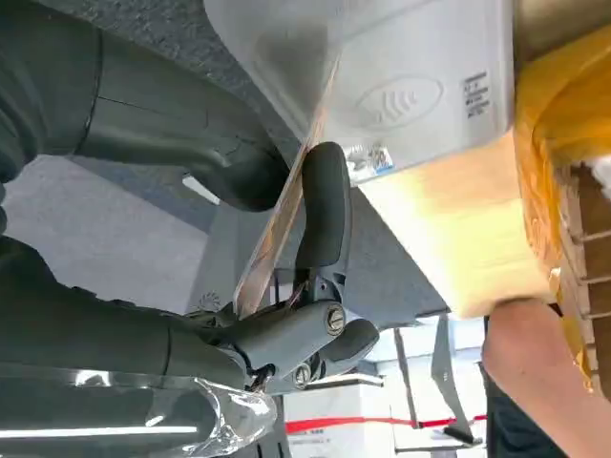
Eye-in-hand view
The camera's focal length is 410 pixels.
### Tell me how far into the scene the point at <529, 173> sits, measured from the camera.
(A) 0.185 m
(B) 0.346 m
(A)

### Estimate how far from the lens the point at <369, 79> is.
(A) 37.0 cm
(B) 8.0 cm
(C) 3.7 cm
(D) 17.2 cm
(D)

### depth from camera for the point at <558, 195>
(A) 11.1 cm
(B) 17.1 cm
(B)

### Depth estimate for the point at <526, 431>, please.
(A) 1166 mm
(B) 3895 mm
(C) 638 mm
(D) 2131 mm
(C)

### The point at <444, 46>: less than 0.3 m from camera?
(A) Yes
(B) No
(A)

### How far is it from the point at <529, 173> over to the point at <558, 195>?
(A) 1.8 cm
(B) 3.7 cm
(A)

